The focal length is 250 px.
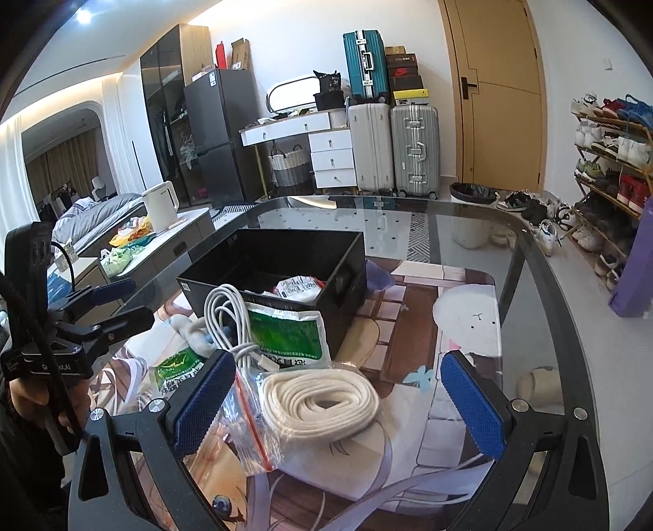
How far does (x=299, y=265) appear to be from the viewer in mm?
310

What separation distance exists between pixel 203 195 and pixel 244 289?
8.901 feet

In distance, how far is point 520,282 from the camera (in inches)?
10.74

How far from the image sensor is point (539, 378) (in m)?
0.162

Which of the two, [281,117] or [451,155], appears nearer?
[281,117]

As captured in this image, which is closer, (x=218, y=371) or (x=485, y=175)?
(x=218, y=371)

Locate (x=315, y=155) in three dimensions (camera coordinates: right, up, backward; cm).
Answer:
(-18.6, 101.9, -182.4)

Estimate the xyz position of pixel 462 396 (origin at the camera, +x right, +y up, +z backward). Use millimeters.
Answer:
(48, -44, -82)

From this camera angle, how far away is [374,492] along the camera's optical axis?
0.398ft

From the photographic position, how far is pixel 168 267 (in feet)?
1.422

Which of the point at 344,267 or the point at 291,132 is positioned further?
the point at 291,132

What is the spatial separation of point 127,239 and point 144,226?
120 mm

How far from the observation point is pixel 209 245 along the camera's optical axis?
502 millimetres

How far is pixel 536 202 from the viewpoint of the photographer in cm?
132.2

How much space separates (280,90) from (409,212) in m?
2.232

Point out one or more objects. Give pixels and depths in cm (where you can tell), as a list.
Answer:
- clear zip bag [245,413]
- printed mat [409,327]: 24.0 cm
- looped white cable [222,314]

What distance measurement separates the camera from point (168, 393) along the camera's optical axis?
17.0 cm

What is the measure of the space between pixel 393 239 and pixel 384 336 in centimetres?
22.3
